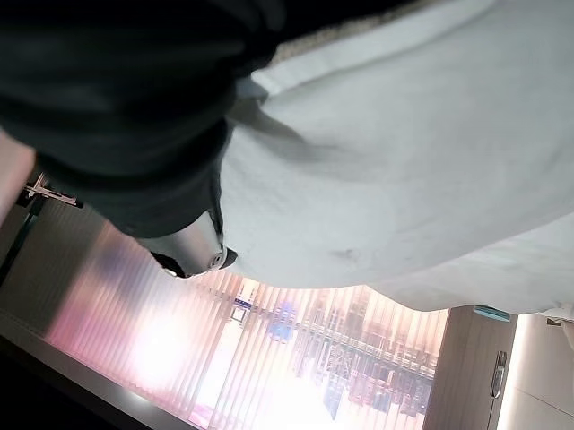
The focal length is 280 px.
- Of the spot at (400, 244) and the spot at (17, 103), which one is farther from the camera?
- It would be the spot at (400, 244).
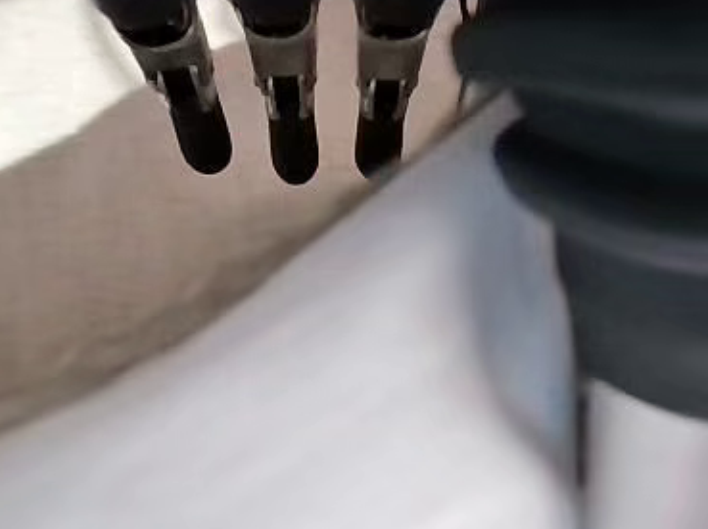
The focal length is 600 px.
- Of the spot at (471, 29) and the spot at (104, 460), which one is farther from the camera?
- It would be the spot at (104, 460).
